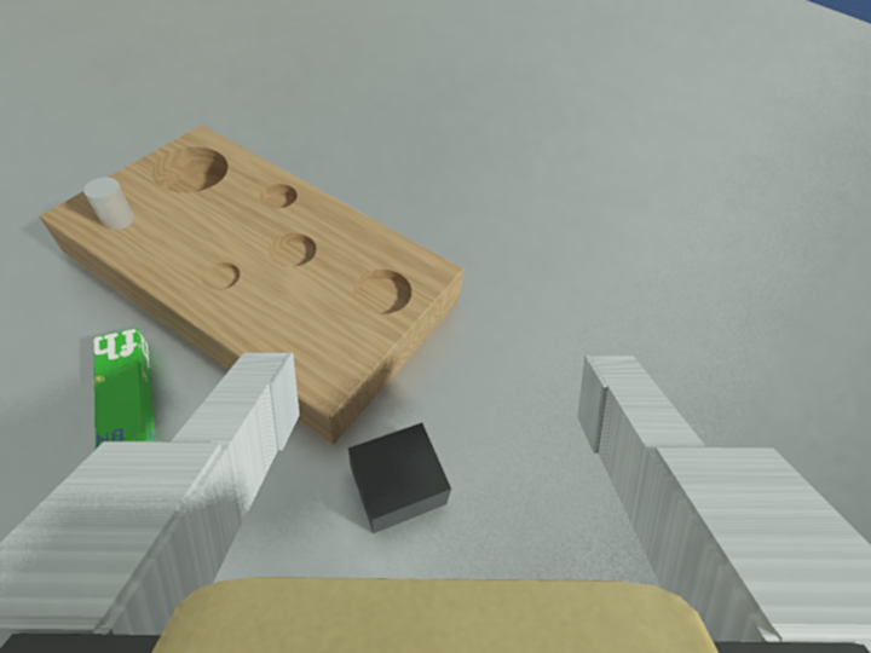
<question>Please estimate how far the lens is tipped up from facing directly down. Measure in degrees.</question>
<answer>36</answer>
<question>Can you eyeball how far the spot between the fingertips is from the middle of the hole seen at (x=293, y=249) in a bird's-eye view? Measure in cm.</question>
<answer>10</answer>
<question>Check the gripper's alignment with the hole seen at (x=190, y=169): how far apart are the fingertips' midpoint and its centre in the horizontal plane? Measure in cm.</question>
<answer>17</answer>
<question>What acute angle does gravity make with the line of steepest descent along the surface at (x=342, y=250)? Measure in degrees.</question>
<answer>90</answer>
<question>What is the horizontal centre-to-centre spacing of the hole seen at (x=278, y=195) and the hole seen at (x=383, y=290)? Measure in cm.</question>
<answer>7</answer>
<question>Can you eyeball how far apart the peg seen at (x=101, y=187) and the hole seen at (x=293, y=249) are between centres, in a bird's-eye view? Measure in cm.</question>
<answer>7</answer>
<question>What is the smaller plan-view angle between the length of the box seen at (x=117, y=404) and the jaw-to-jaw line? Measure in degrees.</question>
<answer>69</answer>
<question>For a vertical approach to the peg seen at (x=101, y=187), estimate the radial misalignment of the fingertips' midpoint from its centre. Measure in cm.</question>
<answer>16</answer>
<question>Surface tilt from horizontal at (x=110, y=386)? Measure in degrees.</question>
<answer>0</answer>
